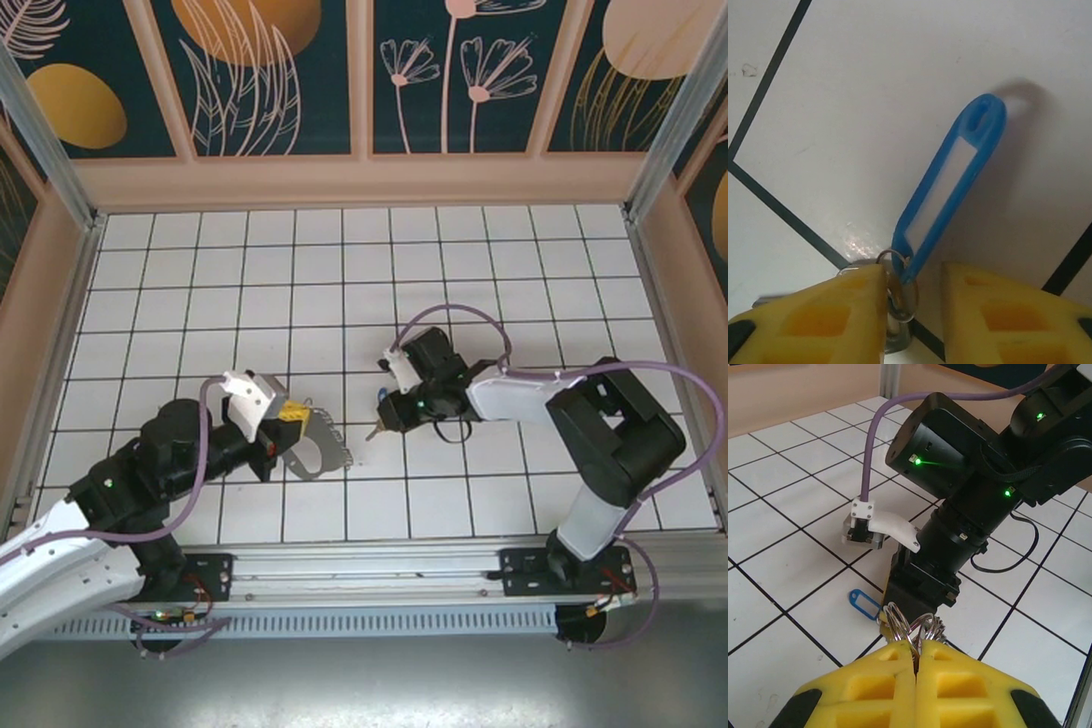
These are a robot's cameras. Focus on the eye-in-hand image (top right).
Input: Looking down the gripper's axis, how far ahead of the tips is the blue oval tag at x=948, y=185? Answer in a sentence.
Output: Looking down the gripper's axis, the fingertips are behind the blue oval tag at x=948, y=185 by 1.2 cm.
